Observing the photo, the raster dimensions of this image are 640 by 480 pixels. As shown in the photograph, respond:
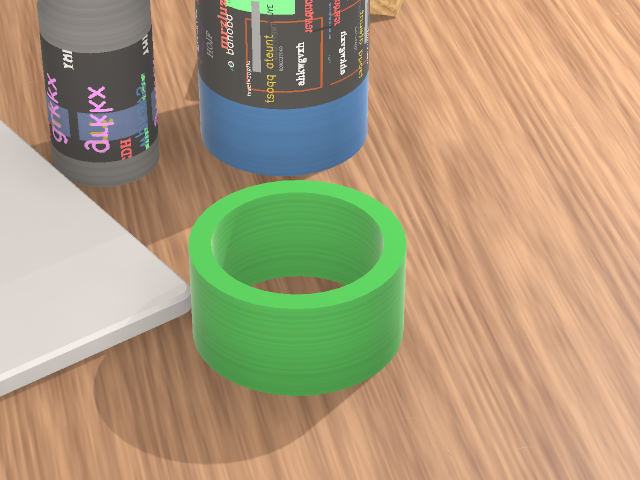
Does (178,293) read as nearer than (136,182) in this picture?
Yes

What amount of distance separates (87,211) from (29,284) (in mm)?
62

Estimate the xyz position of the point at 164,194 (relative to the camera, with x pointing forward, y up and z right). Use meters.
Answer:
(0.925, 0.023, -0.078)

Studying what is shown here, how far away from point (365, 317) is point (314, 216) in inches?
3.08

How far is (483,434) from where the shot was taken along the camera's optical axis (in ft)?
2.565

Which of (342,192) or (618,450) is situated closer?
(618,450)

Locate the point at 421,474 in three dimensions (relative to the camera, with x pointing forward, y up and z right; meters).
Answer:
(0.762, -0.097, 0.042)

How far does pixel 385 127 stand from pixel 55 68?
0.598ft

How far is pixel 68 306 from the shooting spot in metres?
0.833

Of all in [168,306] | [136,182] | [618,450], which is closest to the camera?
[618,450]

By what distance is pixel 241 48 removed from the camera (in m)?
0.900

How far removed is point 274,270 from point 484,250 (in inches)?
4.05

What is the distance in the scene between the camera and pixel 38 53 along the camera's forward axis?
1037mm

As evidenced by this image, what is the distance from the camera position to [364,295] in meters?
0.781

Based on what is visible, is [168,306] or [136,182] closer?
[168,306]

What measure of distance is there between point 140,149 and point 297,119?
0.081 meters

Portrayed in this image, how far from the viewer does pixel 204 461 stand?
768 mm

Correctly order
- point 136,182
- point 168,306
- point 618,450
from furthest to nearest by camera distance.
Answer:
point 136,182 > point 168,306 > point 618,450

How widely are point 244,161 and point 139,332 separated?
0.141m

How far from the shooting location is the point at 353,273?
0.858 meters

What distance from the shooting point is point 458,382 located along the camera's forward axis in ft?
2.654

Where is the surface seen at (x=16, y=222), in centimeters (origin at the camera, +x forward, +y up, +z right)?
(88.5, 0.8, -14.5)

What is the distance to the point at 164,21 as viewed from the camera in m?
1.067
